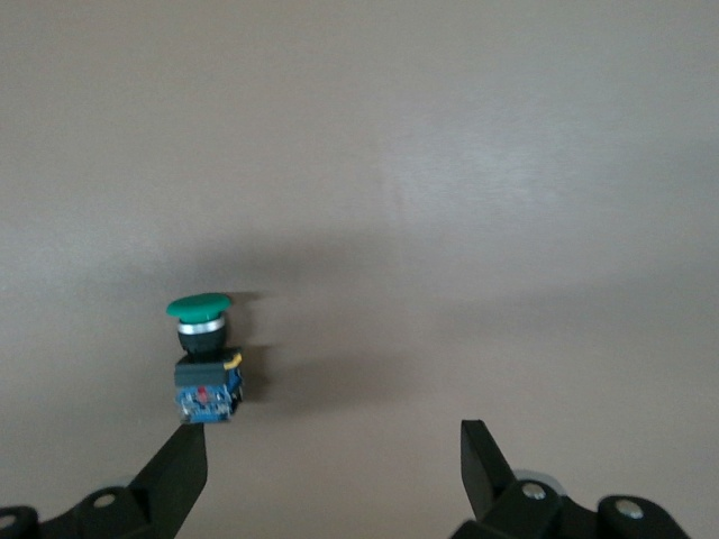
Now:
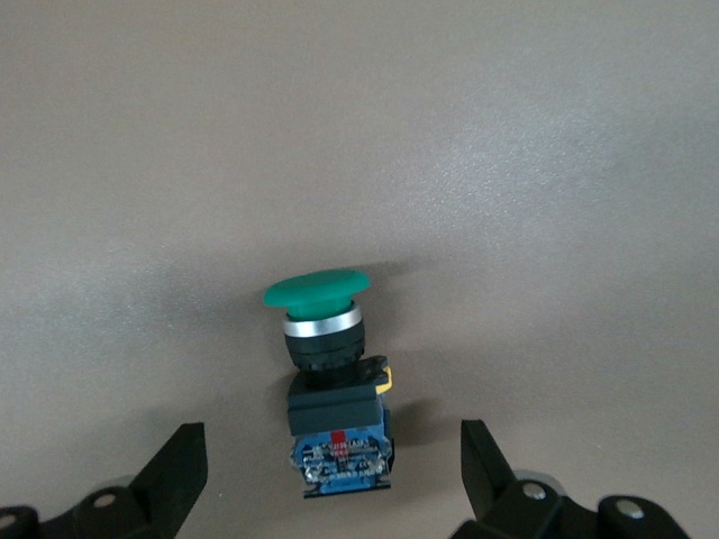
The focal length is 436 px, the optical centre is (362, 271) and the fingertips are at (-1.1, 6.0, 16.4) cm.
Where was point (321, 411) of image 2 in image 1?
[193, 375]
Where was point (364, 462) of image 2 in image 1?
[216, 406]
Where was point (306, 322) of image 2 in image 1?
[189, 325]
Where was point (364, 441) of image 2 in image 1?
[216, 394]
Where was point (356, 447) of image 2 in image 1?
[211, 397]
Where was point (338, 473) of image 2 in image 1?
[200, 411]
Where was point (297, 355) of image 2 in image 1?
[183, 342]
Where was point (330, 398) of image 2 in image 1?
[199, 368]
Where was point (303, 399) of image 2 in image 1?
[184, 367]
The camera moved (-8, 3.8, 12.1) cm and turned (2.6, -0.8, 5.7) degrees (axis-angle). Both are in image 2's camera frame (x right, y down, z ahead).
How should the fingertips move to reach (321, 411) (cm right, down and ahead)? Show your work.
In image 1: (193, 375)
Lens distortion: small
Without the rotation = (193, 375) rotated by (-2.6, 0.8, -5.7) degrees = (210, 412)
Parallax in x = 210 - 321 = -111 px
Pixels from centre = 210 - 362 = -152 px
Depth = (focal length × move right - pixels from centre × move ahead) / parallax = (436 × (-8) - (-152) × 12.1) / (-111) = (-3488 - (-1839.2)) / (-111) = -1648.8 / (-111) = 14.9 cm
Right of the camera = (x - centre x) × depth / focal length = (321 - 362) × 14.9 / 436 = -1.4 cm
Down from the camera = (y - centre y) × depth / focal length = (411 - 271) × 14.9 / 436 = 4.8 cm
From the fingertips = (right, down, depth) - fingertips = (-1.4, 4.8, 14.9) - (-1.1, 6.0, 16.4) = (-0.3, -1.2, -1.5) cm
Would closing now pinch that exact spot? maybe
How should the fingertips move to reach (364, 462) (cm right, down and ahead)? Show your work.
In image 1: (216, 406)
Lens distortion: small
Without the rotation = (216, 406) rotated by (-2.6, 0.8, -5.7) degrees = (236, 441)
Parallax in x = 236 - 364 = -128 px
Pixels from centre = 236 - 362 = -126 px
Depth = (focal length × move right - pixels from centre × move ahead) / parallax = (436 × (-8) - (-126) × 12.1) / (-128) = (-3488 - (-1524.6)) / (-128) = -1963.4 / (-128) = 15.3 cm
Right of the camera = (x - centre x) × depth / focal length = (364 - 362) × 15.3 / 436 = 0.1 cm
Down from the camera = (y - centre y) × depth / focal length = (462 - 271) × 15.3 / 436 = 6.7 cm
From the fingertips = (right, down, depth) - fingertips = (0.1, 6.7, 15.3) - (-1.1, 6.0, 16.4) = (1.2, 0.7, -1.1) cm
Would closing now pinch that exact spot? yes
